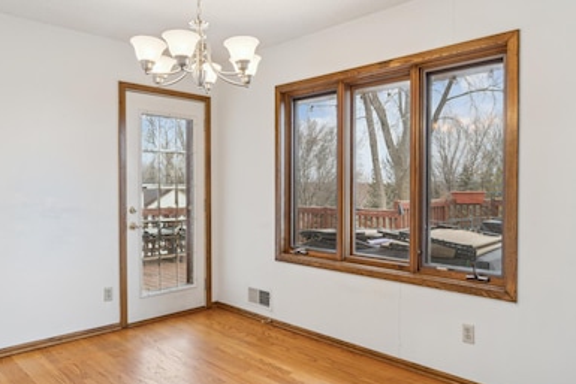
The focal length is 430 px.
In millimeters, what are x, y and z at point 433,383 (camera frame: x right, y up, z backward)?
(957, -1263, -2945)

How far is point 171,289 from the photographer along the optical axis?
431 cm

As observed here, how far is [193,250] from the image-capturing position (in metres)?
4.51

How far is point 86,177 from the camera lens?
12.2 feet

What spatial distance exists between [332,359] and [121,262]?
80.3 inches

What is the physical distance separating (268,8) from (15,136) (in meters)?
2.20

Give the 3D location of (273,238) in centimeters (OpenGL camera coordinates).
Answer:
(-15, -44, -416)

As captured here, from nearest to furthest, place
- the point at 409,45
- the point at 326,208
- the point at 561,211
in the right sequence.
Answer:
1. the point at 561,211
2. the point at 409,45
3. the point at 326,208

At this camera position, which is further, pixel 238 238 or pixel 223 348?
pixel 238 238

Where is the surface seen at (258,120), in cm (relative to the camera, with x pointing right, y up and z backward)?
(-30, 72, -427)

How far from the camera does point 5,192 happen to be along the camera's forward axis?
3.27 metres

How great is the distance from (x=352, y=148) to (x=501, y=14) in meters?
1.48

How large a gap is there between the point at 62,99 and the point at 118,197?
38.1 inches

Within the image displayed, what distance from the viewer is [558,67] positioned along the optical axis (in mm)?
2496

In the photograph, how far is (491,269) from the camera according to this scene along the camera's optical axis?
2905mm

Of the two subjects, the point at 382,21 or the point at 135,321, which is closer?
the point at 382,21

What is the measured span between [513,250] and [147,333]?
2972mm

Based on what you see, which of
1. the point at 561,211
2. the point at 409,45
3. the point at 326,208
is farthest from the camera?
the point at 326,208

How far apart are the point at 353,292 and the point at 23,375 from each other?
2.44 m

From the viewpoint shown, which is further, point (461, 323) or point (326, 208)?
point (326, 208)

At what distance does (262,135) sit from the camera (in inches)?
166

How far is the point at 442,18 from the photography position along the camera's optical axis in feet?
9.71

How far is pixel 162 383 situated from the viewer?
2877 millimetres
